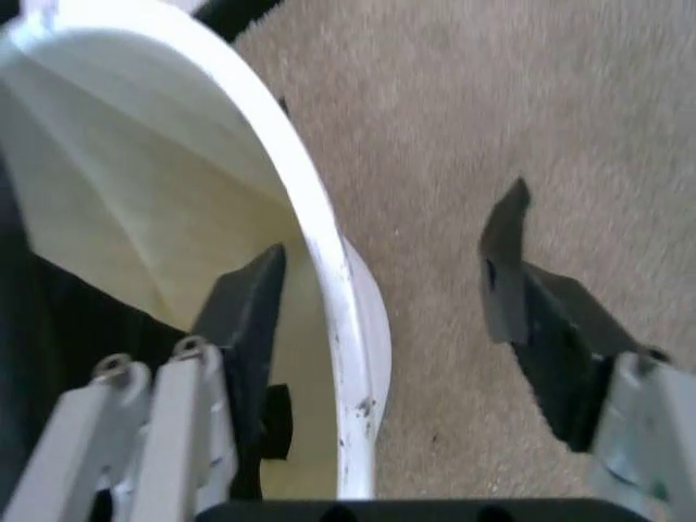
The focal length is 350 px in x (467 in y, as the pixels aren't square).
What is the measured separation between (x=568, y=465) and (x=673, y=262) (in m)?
0.163

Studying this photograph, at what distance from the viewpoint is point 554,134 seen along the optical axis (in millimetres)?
342

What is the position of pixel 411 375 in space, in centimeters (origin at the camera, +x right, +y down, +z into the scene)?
(6.8, 8.6, 35.7)

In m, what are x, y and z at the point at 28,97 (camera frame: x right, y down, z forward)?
(-0.146, -0.057, 0.161)

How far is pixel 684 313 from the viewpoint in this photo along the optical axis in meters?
0.300

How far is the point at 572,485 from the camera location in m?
0.307

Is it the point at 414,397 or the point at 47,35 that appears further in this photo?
the point at 414,397

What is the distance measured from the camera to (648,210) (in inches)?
12.39

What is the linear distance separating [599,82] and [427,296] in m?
0.225

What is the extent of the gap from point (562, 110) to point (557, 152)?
1.28 inches

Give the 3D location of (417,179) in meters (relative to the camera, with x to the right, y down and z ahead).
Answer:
(0.077, -0.066, 0.375)

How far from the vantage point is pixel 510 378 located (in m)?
0.331

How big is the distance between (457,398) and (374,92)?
26.0cm

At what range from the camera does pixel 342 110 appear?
1.330ft

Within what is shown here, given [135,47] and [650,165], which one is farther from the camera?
[650,165]

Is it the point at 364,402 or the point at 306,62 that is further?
the point at 306,62

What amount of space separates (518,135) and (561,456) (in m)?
0.230

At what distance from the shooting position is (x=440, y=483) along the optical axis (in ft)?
1.108

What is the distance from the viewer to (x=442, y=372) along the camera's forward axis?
1.146 feet

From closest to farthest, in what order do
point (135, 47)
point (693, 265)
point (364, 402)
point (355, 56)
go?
1. point (364, 402)
2. point (135, 47)
3. point (693, 265)
4. point (355, 56)

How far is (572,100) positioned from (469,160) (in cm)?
10.4

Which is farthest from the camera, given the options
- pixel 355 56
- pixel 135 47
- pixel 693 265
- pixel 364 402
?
pixel 355 56

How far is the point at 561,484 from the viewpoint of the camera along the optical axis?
1.016 feet
